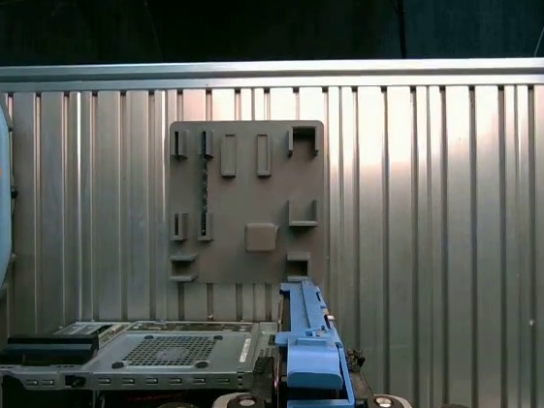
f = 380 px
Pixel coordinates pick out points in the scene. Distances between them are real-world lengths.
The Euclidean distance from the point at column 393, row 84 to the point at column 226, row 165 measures 9.9 inches.
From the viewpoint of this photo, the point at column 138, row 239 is 20.8 inches away.
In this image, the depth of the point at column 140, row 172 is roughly 20.9 inches.
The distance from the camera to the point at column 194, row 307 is 20.5 inches.
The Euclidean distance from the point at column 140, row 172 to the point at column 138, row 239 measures 3.7 inches.
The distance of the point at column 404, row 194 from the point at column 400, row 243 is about 2.6 inches.
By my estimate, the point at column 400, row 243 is 20.1 inches from the camera.
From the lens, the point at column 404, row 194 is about 20.2 inches away.
